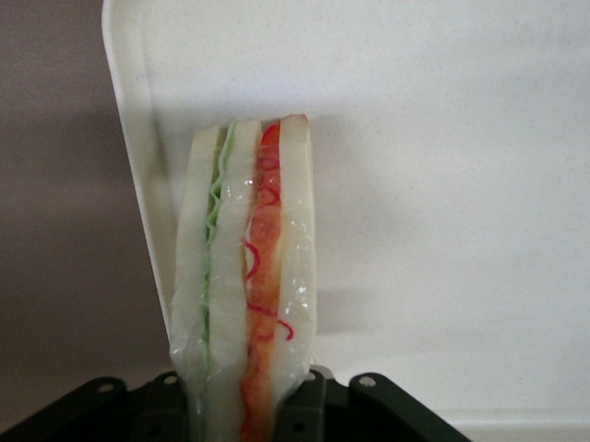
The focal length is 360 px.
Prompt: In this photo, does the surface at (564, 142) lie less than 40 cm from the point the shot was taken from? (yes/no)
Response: Yes

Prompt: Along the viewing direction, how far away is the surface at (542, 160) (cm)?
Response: 17 cm

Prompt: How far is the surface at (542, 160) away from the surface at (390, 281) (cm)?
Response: 9 cm

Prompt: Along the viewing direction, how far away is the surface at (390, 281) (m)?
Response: 0.19 m

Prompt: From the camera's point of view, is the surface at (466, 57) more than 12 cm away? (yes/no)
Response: Yes

